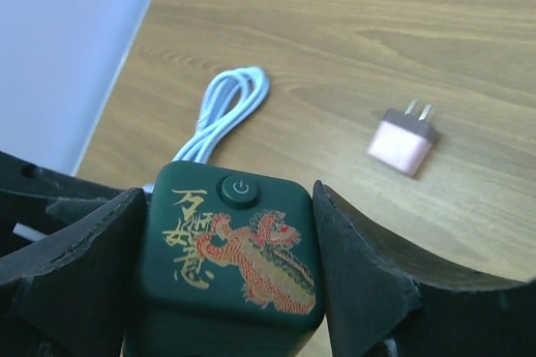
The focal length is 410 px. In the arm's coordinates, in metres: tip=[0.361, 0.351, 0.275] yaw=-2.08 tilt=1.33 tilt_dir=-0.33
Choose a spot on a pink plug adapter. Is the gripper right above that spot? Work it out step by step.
Pink plug adapter: at (405, 136)
Spot straight below the gripper: (228, 196)
Offset right in the image ≈ 0.019 m
Offset up in the image ≈ 0.092 m
Image right, in the arm's axes = (cos(yaw), sin(yaw)) = (cos(-2.08), sin(-2.08)) = (-0.487, -0.873)
Image up, in the arm's axes = (-sin(yaw), cos(yaw)) = (0.873, -0.487)
Move = offset right × image right + offset up × image up = 0.019 × (-0.487, -0.873) + 0.092 × (0.873, -0.487) = (0.071, -0.061) m
Target = tip + move = (0.361, 0.351) + (0.071, -0.061) = (0.432, 0.290) m
Length of the move = √(0.071² + (-0.061)²) = 0.094 m
Lined up (within 0.02 m)? 0.094 ≥ 0.02, so no
